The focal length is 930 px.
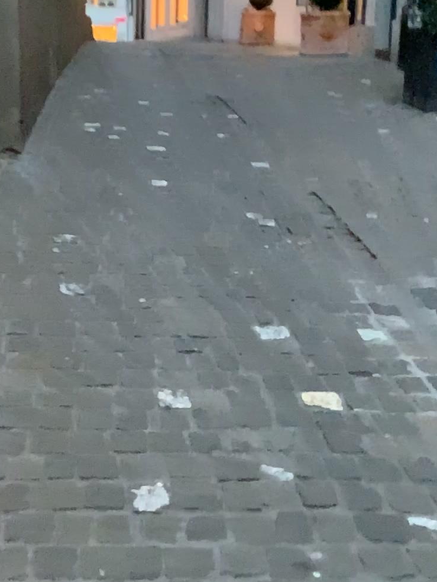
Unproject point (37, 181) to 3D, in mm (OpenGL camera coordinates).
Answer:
(-892, 539, -4500)

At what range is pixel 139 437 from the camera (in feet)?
7.68

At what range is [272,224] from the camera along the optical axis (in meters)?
4.05

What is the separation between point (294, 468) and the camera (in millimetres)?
2275

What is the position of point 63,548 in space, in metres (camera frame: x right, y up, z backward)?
(-0.31, -0.51, -1.92)

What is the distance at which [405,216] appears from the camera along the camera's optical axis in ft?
14.1

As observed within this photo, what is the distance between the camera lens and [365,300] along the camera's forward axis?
3313 millimetres

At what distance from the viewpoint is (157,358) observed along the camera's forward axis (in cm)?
275

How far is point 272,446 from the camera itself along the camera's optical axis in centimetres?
236

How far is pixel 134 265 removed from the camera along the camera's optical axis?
136 inches

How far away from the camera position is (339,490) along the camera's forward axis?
2203 millimetres
